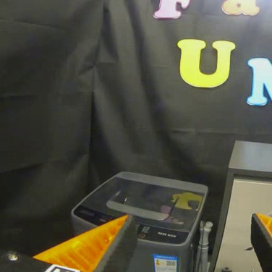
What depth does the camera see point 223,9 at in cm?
113.9 centimeters

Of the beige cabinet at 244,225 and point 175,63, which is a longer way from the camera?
point 175,63

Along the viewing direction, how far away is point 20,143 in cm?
92.7 centimeters

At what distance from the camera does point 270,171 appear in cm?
41.7 centimeters

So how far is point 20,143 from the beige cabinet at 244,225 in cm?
88.8 centimeters

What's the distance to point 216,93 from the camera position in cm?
120.9 centimeters

